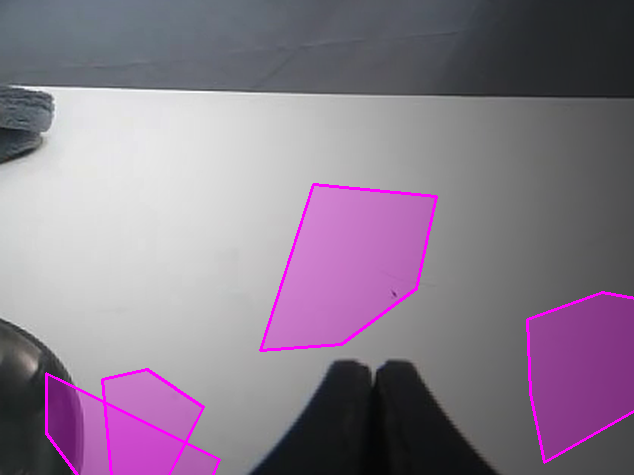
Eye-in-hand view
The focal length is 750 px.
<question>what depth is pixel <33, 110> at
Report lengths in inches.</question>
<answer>23.1 inches</answer>
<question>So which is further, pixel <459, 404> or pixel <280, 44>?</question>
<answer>Pixel <280, 44></answer>
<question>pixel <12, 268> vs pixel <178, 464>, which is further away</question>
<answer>Pixel <12, 268></answer>
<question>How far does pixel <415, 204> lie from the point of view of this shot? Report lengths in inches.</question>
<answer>20.2 inches</answer>
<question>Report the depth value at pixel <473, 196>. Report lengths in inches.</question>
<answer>20.5 inches</answer>
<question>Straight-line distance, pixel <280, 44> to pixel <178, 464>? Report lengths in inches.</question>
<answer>29.8 inches</answer>
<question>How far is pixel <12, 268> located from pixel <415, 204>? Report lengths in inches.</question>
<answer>10.1 inches</answer>
